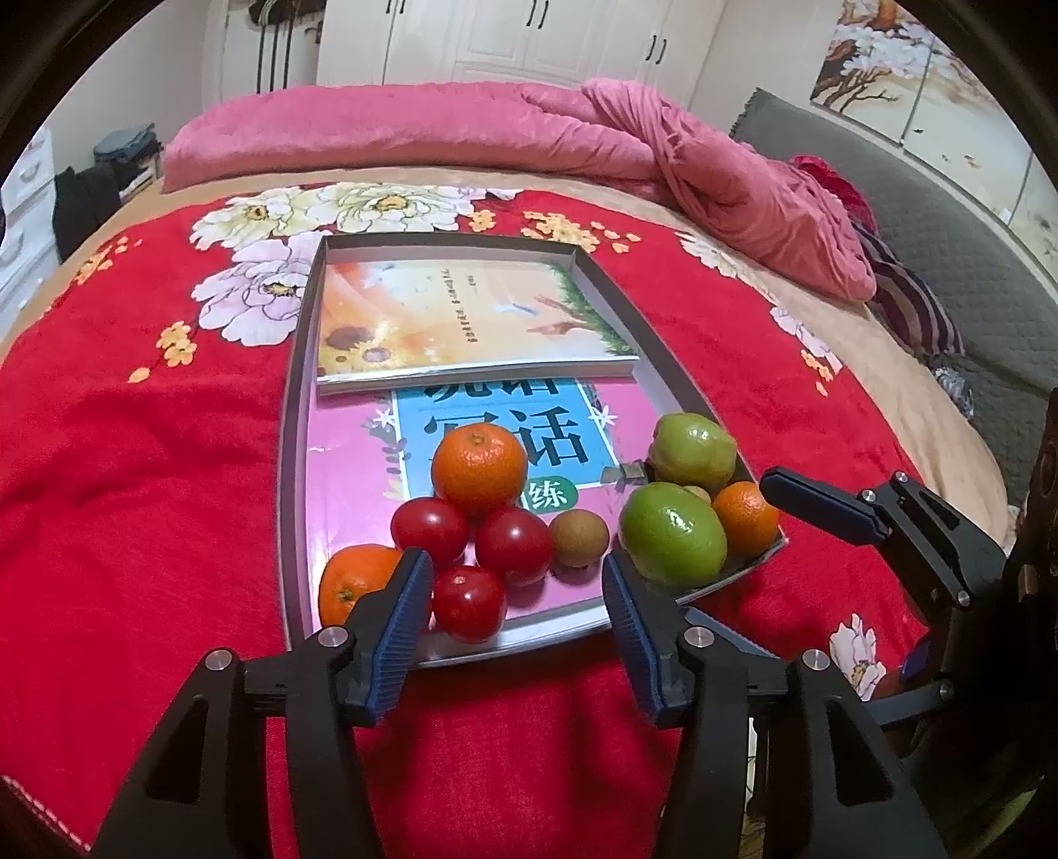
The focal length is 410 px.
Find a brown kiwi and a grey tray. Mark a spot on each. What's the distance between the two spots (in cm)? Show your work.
Brown kiwi: pixel (579, 537), depth ≈ 16.4 cm
Grey tray: pixel (298, 410), depth ≈ 17.6 cm
Offset across the image ≈ 14.3 cm
Depth offset = 17.6 − 16.4 = 1.2 cm
Straight-line distance = √(offset across the image² + depth offset²) = √(14.3² + 1.2²) = 14.4 cm
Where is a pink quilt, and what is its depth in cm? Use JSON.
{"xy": [516, 139], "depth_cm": 53.0}
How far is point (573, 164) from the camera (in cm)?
59.0
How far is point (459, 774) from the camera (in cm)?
11.5
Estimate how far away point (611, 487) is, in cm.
20.8
